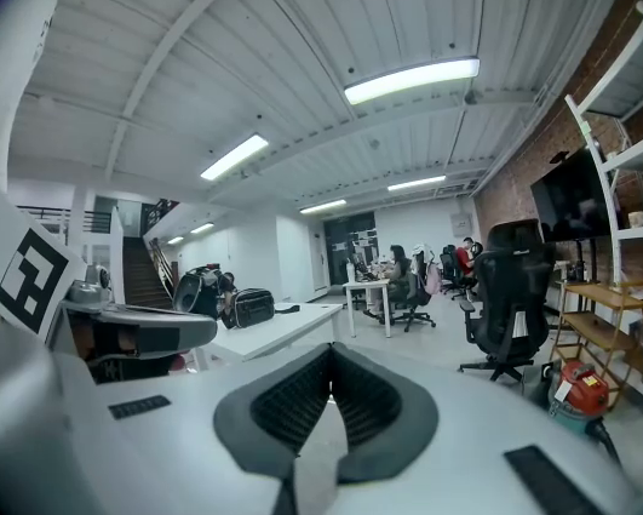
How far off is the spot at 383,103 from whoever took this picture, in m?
I'd estimate 1.623 metres.
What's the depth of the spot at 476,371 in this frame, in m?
Close to 1.044 metres.
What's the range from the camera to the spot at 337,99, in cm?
It's 159.1 centimetres away.
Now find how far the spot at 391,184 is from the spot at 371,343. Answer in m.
Roughly 3.006 metres.
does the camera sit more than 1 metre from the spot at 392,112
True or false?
True
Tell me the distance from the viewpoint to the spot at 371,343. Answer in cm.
Close to 203.1 centimetres.
